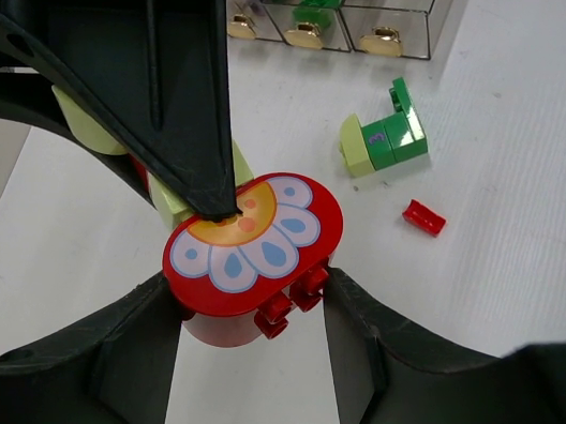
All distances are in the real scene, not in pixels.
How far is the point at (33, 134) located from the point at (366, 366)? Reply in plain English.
They're about 64.6 centimetres apart.
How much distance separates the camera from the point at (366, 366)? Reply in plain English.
Maybe 8.4 centimetres.
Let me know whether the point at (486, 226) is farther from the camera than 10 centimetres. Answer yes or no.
yes
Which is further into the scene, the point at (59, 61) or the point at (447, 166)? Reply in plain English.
That's the point at (447, 166).
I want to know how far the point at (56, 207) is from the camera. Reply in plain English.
The camera is 53.4 centimetres from the point at (56, 207).
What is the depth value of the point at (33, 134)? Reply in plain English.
59.0 centimetres.
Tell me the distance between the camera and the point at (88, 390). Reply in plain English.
Maybe 7.0 centimetres.
